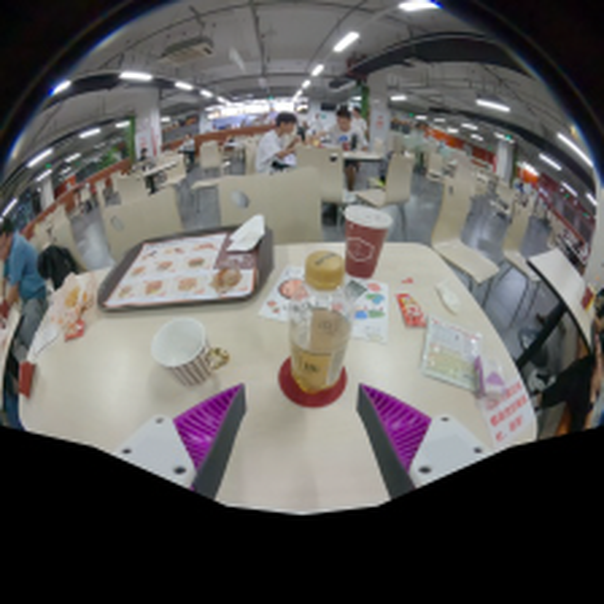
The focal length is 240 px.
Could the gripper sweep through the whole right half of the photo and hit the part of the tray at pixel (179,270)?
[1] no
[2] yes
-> [1]
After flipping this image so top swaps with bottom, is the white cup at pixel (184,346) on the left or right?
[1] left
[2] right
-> [1]
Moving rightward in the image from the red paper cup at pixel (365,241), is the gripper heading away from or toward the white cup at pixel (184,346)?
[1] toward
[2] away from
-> [2]
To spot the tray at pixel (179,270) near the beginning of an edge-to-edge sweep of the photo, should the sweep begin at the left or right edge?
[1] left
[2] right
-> [1]
